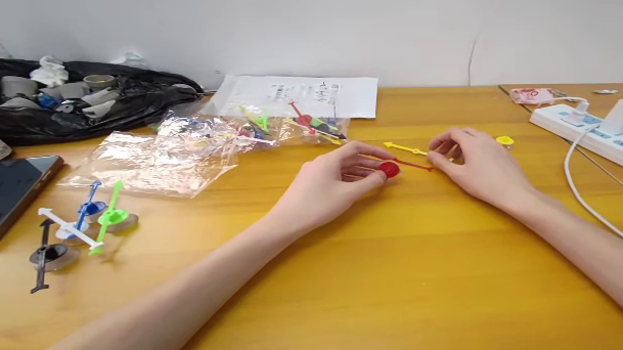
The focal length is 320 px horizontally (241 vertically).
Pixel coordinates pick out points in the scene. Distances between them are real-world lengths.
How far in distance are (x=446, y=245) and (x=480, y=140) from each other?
15.5 centimetres

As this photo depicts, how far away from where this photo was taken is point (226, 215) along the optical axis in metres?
0.36

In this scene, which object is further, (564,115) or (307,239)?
(564,115)

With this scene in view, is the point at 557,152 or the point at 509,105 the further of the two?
the point at 509,105

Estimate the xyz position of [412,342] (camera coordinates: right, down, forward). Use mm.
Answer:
(67, 148, 209)

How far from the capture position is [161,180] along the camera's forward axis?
0.41 m

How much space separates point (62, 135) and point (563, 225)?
0.61 metres

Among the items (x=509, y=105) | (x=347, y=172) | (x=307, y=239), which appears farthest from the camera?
(x=509, y=105)

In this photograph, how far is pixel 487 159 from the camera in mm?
301

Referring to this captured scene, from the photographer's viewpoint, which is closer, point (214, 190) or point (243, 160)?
point (214, 190)

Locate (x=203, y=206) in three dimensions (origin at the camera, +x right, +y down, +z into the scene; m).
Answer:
(-0.108, 0.044, 0.369)

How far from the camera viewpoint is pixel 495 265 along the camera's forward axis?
25.1cm

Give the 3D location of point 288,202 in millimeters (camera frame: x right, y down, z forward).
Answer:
(-17, 30, 278)

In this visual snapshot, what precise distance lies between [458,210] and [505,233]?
0.176 ft

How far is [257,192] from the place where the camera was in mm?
381

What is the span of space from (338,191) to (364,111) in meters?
0.27

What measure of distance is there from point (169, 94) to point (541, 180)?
21.16 inches

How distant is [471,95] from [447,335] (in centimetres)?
54.1

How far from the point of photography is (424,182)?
0.36 m

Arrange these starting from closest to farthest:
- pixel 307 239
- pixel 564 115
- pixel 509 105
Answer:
pixel 307 239, pixel 564 115, pixel 509 105

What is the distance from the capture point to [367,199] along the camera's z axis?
1.146 feet

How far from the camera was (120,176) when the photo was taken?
1.398 ft

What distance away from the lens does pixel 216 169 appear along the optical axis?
0.41 meters
